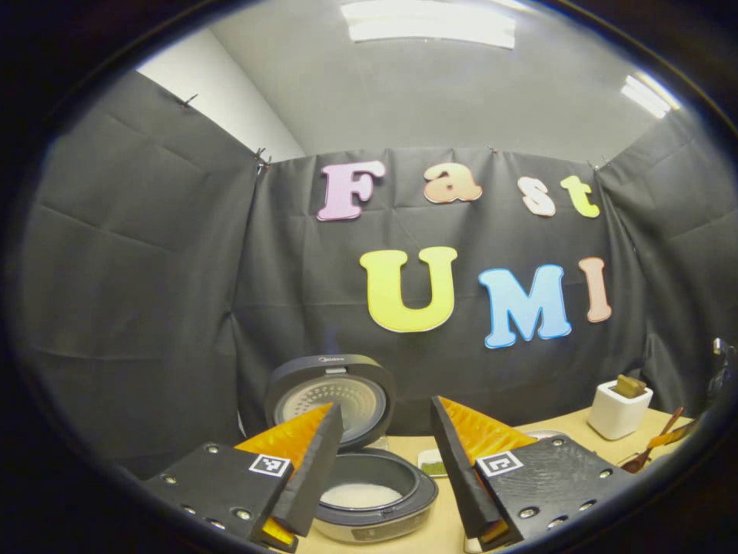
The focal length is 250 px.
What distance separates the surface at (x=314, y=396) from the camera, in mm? approx. 353mm
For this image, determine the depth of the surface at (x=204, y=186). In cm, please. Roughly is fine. approx. 80cm
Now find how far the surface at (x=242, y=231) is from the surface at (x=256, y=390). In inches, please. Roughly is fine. approx. 31in
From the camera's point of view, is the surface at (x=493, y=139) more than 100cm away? yes
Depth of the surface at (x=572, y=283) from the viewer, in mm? approx. 742mm
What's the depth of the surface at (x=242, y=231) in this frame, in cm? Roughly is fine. approx. 100cm
